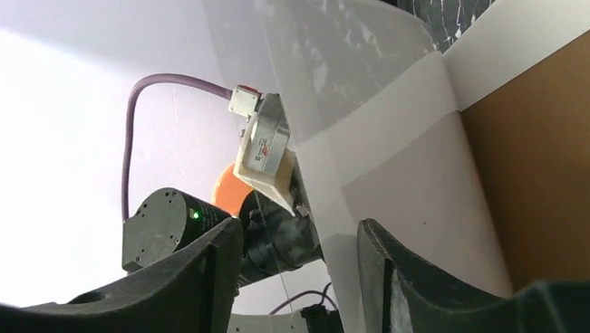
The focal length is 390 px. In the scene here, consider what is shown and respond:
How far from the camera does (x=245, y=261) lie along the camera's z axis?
31.2 cm

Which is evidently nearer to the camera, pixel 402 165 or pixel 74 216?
pixel 402 165

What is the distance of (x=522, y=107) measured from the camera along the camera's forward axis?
0.739 feet

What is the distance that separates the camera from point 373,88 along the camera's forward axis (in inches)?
8.13

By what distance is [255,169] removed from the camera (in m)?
0.257

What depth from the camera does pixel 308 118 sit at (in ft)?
0.558

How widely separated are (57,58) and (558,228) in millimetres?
1004

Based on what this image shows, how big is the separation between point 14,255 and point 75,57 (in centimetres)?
49.6

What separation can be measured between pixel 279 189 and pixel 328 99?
9.7 cm

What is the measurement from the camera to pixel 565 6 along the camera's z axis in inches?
7.29

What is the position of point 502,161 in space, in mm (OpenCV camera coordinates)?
(138, -3, 252)

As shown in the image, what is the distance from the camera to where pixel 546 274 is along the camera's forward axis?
0.224 meters

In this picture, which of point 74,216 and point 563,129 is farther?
point 74,216

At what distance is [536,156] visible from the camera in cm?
22.0

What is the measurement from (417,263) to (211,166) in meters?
0.930

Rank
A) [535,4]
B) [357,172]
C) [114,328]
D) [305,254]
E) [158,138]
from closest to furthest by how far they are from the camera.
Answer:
[114,328], [357,172], [535,4], [305,254], [158,138]

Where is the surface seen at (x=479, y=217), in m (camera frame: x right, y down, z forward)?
(0.127, 0.035, 0.262)

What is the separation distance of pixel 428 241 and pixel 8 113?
1.011m

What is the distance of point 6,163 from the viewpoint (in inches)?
36.56

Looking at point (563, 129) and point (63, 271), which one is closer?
point (563, 129)

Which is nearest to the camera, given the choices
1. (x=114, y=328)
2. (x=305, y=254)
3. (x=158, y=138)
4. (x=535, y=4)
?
(x=114, y=328)

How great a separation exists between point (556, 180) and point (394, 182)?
9.3 centimetres

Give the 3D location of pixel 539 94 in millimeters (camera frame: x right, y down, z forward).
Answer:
(136, -40, 210)
